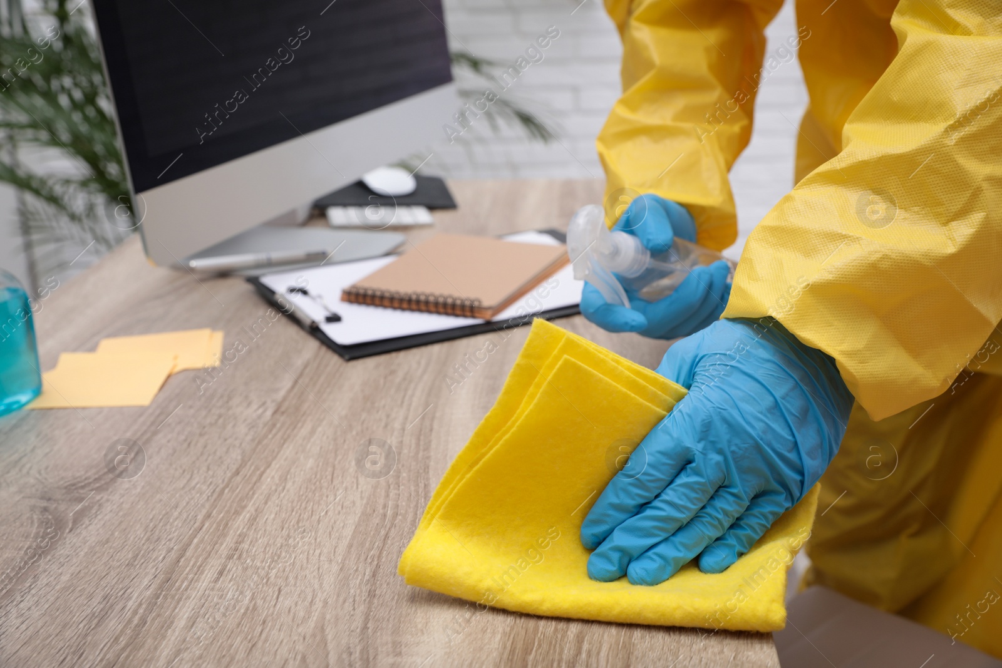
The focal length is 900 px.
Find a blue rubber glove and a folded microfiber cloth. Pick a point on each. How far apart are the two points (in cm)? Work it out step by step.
Blue rubber glove: pixel (719, 454), depth ≈ 53.3 cm
Folded microfiber cloth: pixel (555, 491), depth ≈ 52.4 cm
Offset in the image plane ≈ 9.9 cm
Depth offset = 53.3 − 52.4 = 0.9 cm
Total distance = √(offset in the image plane² + depth offset²) = √(9.9² + 0.9²) = 9.9 cm
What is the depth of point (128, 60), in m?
0.751
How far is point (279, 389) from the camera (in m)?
0.712
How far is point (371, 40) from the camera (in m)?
1.001
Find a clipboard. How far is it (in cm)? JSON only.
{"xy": [413, 337], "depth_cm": 77.5}
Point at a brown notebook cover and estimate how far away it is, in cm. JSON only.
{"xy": [459, 277], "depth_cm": 84.2}
